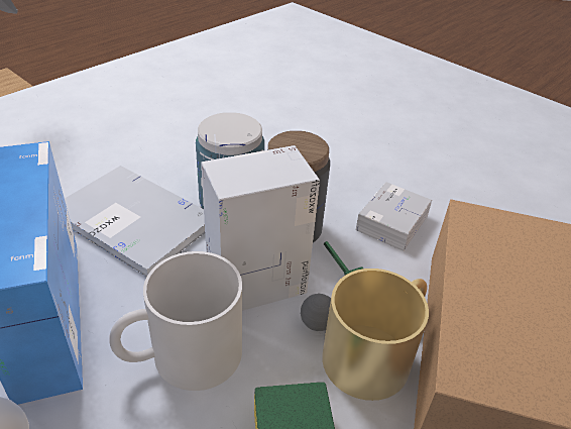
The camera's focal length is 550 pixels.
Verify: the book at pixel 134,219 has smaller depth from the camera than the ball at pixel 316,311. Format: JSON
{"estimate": false}
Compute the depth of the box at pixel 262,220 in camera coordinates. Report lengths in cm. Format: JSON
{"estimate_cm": 53.1}
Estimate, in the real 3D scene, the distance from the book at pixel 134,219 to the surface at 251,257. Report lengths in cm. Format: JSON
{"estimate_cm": 20.8}
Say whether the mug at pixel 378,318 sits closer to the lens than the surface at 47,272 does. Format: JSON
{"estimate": false}
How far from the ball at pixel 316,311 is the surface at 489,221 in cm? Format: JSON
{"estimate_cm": 21.4}
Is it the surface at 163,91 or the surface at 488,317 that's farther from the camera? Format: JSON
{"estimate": "surface at 163,91"}
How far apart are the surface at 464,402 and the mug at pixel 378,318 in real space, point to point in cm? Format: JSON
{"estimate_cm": 16.3}
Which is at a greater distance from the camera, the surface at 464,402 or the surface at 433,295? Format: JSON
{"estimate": "surface at 433,295"}
